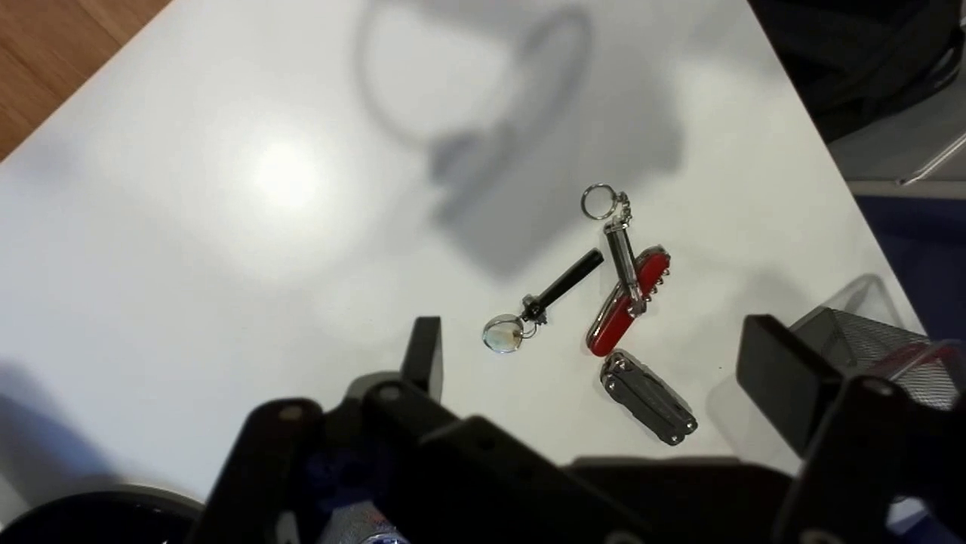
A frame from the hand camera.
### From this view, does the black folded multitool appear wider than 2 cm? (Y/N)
Y

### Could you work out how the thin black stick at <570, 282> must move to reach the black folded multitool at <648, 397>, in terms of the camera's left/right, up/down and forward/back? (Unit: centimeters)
right: 6.4, then down: 9.0, then forward: 2.0

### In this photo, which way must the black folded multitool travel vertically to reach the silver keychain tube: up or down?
up

